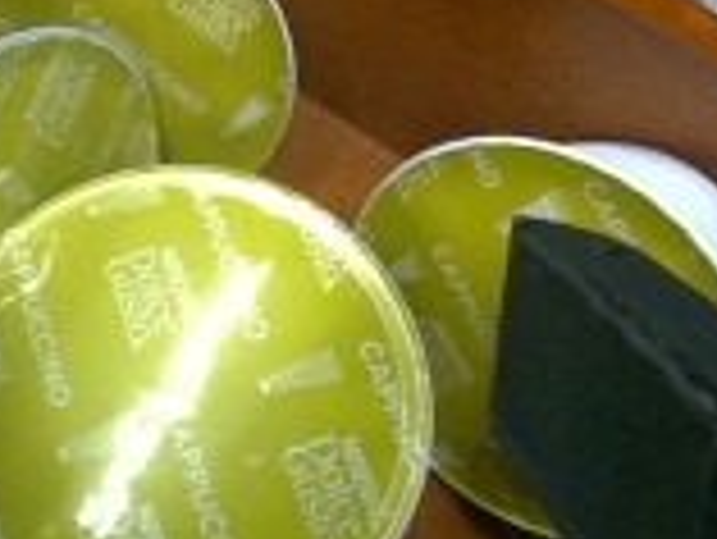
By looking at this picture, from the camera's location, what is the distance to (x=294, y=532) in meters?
0.101

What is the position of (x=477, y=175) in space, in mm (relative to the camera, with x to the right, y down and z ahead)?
(13, -11, 124)

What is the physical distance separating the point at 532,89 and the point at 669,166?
2.0 centimetres

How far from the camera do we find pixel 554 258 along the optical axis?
8.9cm

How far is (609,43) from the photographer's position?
13.2 centimetres

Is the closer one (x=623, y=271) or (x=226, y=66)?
(x=623, y=271)

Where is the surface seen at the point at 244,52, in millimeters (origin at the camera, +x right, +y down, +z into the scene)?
(-14, -27, 124)

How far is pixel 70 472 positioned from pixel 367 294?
0.035m

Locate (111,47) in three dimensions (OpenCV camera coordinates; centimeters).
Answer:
(-2.9, -2.6, 11.3)

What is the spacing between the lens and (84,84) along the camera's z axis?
0.110m

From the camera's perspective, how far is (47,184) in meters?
0.106

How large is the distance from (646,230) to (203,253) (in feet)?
0.156

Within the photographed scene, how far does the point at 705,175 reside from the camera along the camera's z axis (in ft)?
0.463

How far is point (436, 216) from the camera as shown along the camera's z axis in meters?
0.129

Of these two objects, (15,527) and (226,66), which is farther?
(226,66)

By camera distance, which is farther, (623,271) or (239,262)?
(239,262)

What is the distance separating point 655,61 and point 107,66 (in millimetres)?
67

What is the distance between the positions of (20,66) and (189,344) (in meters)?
0.035

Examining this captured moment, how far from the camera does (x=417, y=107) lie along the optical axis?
155 millimetres

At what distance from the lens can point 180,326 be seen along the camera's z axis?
0.104 metres

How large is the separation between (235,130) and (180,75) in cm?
1.1
